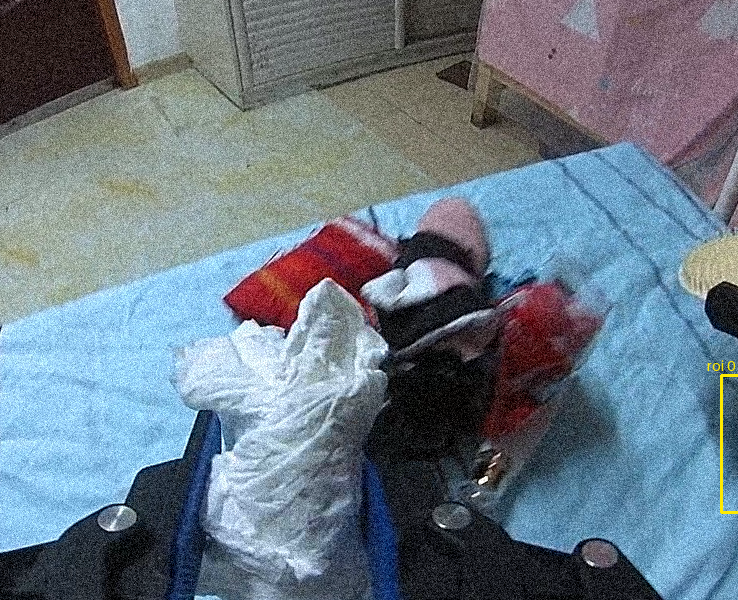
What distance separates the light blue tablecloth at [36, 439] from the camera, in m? I'd say 0.184 m.
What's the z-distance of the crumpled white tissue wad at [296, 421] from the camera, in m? It's roughly 0.103 m from the lens.
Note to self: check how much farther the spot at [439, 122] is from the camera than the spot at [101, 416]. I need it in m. I'd say 1.568 m.
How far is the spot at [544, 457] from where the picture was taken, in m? Close to 0.197 m.
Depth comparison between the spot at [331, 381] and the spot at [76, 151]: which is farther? The spot at [76, 151] is further away.
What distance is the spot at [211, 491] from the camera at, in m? Its depth is about 0.094 m.
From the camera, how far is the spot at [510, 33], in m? Close to 1.397 m.
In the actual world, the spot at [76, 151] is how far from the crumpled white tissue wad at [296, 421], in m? ~1.969 m
